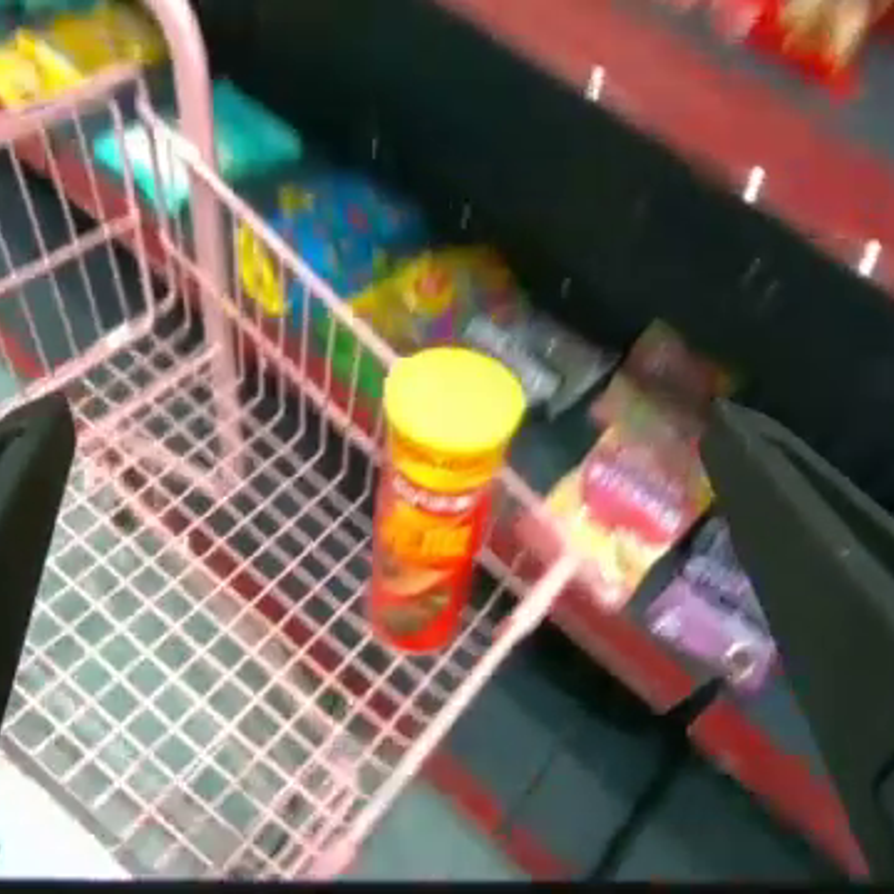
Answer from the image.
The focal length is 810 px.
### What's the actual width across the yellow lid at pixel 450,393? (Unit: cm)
Close to 7.2 cm.

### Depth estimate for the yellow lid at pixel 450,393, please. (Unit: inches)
Depth: 16.3 in.

